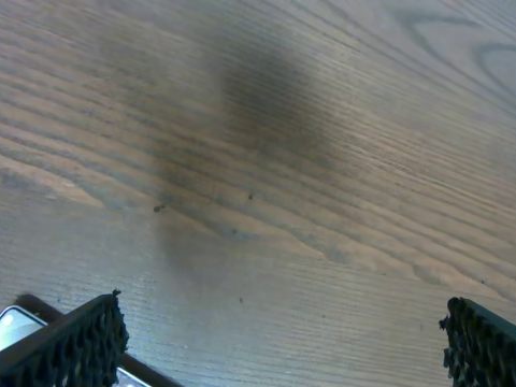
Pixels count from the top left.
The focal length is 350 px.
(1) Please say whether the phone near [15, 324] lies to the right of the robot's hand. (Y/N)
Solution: N
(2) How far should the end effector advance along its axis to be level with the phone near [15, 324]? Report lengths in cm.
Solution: approximately 7.1 cm
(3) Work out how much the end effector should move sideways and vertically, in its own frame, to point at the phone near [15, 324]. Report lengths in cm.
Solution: 15.6 cm left, then 7.9 cm down
